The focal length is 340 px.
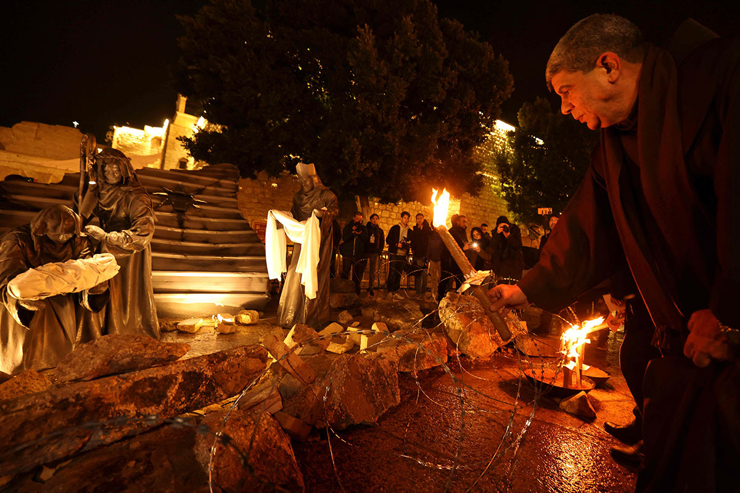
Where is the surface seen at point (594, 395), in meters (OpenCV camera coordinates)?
(2.66, 1.76, 4.06)

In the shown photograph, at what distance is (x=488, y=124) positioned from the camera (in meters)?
15.6

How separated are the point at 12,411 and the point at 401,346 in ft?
10.3

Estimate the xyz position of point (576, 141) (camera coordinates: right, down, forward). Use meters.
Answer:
(14.48, -7.36, 24.03)

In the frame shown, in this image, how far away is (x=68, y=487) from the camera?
5.38ft

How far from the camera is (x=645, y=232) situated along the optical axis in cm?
160

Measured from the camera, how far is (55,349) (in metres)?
3.76

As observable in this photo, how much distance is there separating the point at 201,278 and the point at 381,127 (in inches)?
350

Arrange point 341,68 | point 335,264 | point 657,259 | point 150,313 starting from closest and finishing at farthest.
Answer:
point 657,259, point 150,313, point 335,264, point 341,68

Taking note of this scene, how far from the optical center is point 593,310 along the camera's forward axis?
229 inches

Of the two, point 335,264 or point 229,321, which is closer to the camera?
point 229,321

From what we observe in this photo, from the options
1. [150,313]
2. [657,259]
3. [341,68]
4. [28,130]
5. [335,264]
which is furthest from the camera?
[28,130]

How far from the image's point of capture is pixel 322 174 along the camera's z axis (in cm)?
1339

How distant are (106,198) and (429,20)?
45.0 ft

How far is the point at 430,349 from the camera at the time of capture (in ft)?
13.7

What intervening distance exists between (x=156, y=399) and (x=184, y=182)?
7.78m

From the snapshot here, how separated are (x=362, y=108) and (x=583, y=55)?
11981 mm

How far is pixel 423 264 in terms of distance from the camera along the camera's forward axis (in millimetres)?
9000

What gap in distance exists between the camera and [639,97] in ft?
4.58

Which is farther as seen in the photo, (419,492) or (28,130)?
(28,130)

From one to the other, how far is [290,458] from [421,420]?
141 cm

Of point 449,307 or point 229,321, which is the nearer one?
point 449,307

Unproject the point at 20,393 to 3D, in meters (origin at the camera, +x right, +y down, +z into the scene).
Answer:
(-2.45, 1.03, 2.41)
